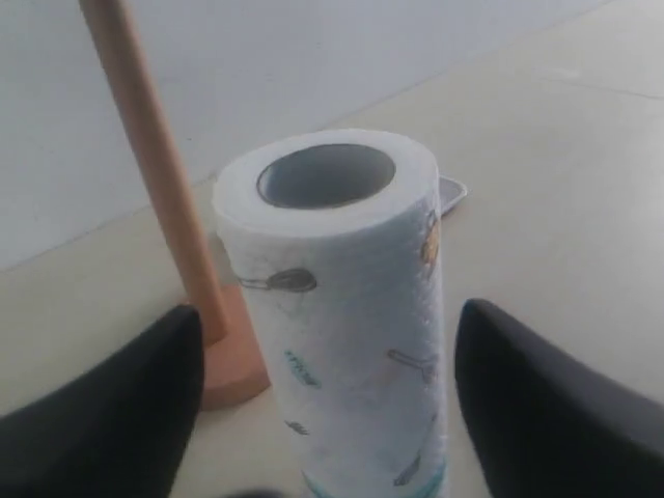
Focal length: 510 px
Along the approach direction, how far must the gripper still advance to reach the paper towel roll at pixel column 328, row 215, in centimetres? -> 5.2 cm
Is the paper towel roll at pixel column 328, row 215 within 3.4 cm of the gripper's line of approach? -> yes
